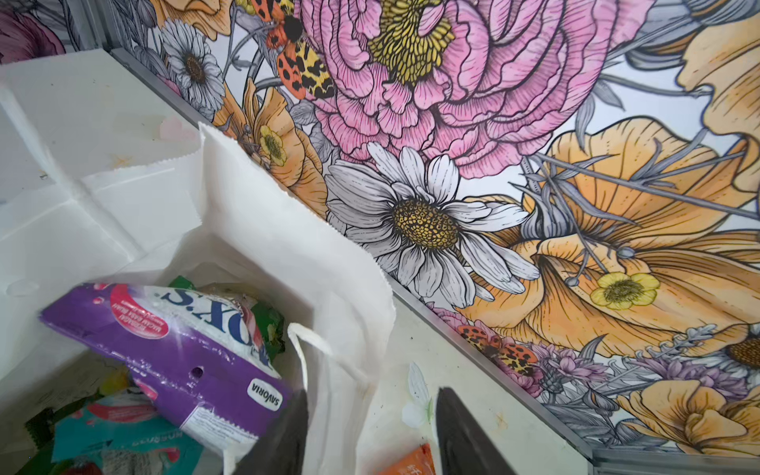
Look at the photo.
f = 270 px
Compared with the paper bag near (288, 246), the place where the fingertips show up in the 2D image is lower.
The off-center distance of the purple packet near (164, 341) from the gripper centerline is 11 cm left.
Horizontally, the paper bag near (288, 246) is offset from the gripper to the left.
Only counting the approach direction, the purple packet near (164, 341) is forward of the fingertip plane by 4 cm.
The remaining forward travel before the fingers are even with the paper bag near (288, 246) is 10 cm.
